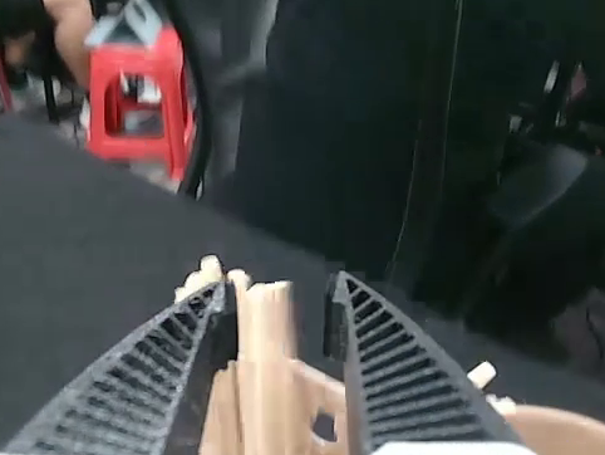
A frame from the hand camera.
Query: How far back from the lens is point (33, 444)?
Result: 82 mm
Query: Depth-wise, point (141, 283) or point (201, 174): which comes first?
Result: point (141, 283)
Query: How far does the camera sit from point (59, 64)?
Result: 1764 mm
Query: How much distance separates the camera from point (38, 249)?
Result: 423 mm
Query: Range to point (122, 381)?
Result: 97 mm
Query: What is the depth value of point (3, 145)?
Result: 538 mm
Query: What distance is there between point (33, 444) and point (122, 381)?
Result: 17 mm
